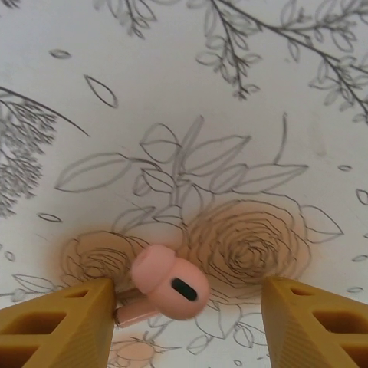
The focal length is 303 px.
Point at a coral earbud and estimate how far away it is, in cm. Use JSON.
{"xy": [169, 285], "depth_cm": 8.0}
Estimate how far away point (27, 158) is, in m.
0.07
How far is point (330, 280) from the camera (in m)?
0.09
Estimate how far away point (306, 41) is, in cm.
6.5
